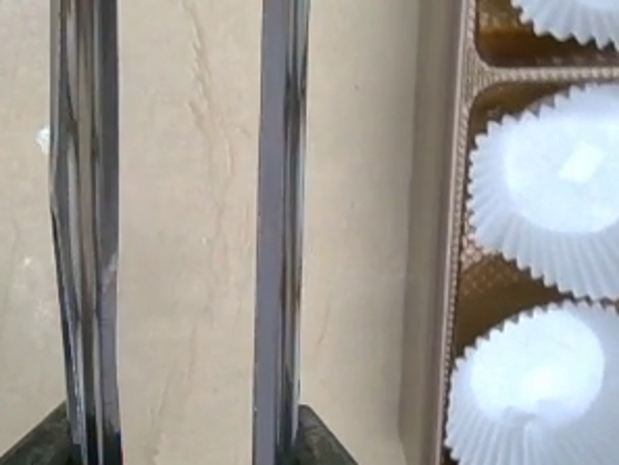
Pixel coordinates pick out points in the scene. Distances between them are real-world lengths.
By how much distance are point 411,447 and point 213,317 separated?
8.5 centimetres

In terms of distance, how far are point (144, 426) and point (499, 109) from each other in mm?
179

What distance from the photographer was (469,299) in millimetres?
310

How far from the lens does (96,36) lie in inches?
4.34

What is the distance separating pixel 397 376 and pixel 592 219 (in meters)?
0.090

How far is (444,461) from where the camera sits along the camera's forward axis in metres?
0.316

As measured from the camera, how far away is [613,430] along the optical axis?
32.4cm

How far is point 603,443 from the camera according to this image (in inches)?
12.76

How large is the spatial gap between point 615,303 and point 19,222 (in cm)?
20.7

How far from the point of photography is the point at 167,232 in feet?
1.043

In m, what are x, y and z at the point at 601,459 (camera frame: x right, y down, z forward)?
(0.102, 0.080, 0.323)

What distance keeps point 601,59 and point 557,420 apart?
0.455 feet

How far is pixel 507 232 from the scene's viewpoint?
301 mm

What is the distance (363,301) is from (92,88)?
0.754 feet

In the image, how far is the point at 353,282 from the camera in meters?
0.328

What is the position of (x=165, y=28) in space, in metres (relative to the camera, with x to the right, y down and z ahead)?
(-0.047, -0.066, 0.292)

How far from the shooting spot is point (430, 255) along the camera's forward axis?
27.5 centimetres

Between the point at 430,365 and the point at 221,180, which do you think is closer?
the point at 430,365

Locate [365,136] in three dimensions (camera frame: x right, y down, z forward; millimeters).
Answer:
(18, -32, 309)
